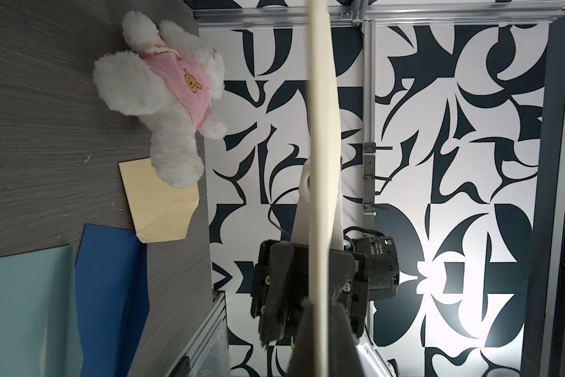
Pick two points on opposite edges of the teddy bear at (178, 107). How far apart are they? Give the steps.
Actual size ≈ 23.2 cm
Edges: (100, 58), (223, 136)
Apparent size = √((223 - 100)² + (136 - 58)²) = 146 px
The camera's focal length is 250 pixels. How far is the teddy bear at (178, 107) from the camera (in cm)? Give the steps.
Distance = focal length · actual size / apparent size = 250 · 23.2 / 146 = 39.7 cm
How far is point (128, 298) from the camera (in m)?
0.406
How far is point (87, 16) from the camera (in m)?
0.349
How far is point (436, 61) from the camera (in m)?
0.698
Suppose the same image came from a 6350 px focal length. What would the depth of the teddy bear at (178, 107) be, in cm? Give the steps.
Distance = focal length · actual size / apparent size = 6350 · 23.2 / 146 = 1009.0 cm
